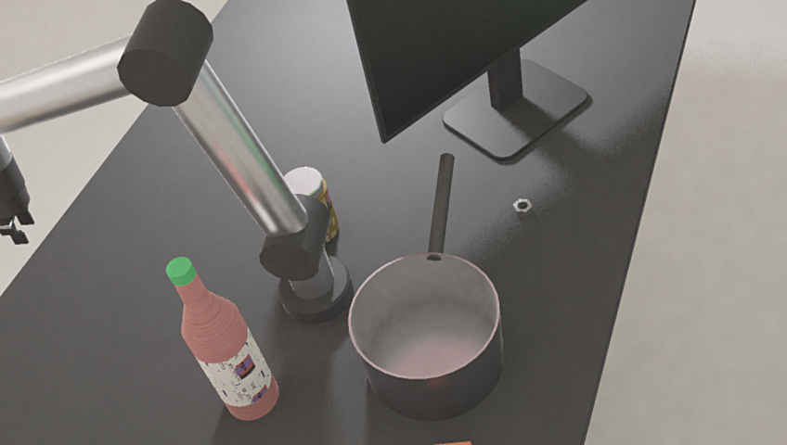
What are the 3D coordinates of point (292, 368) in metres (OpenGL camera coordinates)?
(-0.145, -0.211, -1.249)

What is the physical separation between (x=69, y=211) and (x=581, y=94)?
3.052ft

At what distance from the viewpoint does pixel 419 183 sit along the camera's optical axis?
1448 millimetres

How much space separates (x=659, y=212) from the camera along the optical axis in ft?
8.25

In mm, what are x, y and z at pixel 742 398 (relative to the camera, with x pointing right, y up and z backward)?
(848, -427, -2101)

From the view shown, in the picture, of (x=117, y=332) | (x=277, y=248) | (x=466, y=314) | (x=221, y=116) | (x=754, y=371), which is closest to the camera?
(x=221, y=116)

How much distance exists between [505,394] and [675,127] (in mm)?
1805

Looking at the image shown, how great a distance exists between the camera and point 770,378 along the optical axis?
212.2cm

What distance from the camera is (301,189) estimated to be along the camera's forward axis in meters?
1.32

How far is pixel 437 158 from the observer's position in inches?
58.19

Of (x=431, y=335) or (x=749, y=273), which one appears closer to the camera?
(x=431, y=335)

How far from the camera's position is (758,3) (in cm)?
304.9

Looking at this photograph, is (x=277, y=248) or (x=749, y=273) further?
(x=749, y=273)

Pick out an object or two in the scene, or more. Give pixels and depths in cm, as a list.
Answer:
- monitor (454, 54): 133.5 cm
- pot (430, 326): 125.2 cm

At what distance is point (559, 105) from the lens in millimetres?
1500

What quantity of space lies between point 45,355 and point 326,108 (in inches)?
25.49

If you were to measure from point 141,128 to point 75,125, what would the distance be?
1.74 meters

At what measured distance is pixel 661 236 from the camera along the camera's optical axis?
2.46 meters
